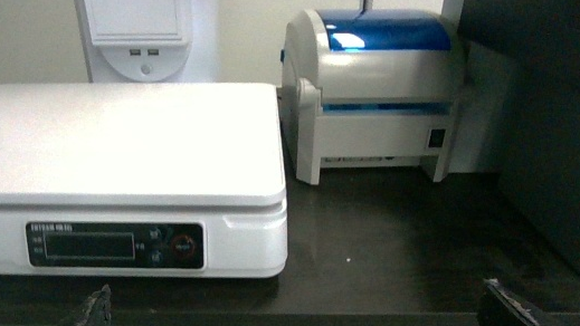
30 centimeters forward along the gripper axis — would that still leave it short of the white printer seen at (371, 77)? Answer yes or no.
yes
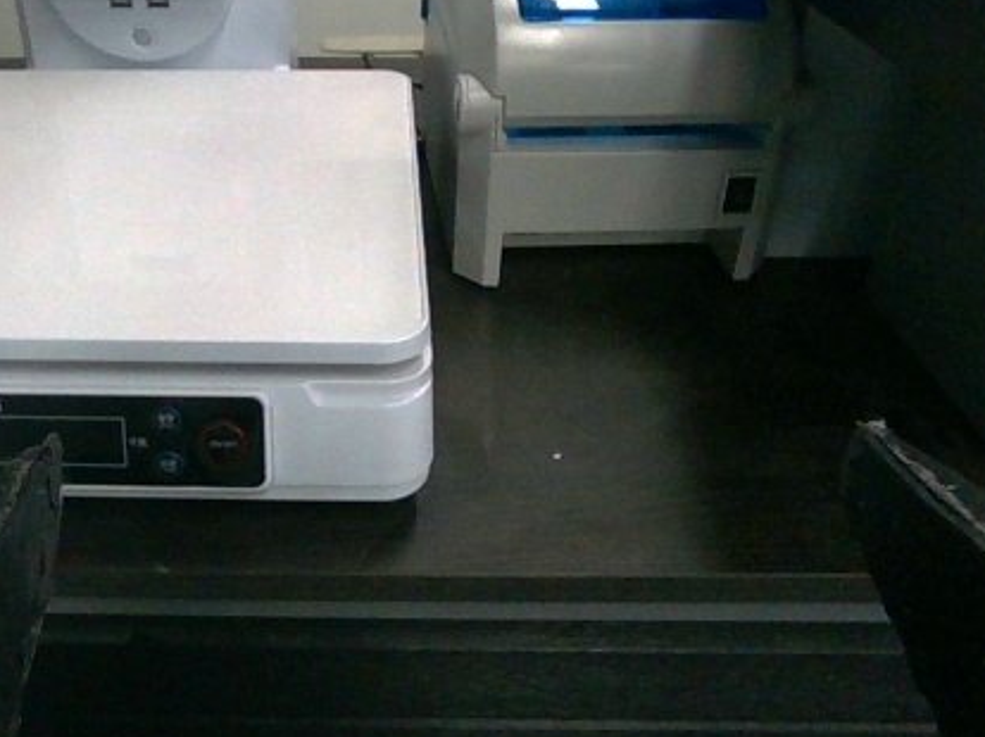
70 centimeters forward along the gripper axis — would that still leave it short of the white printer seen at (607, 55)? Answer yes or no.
no
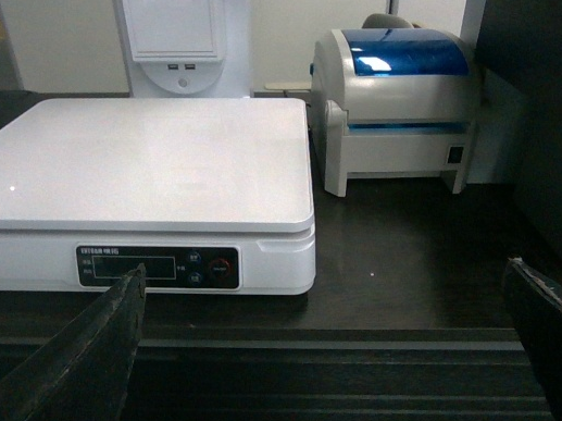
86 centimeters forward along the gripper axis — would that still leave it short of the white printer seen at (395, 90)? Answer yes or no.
no
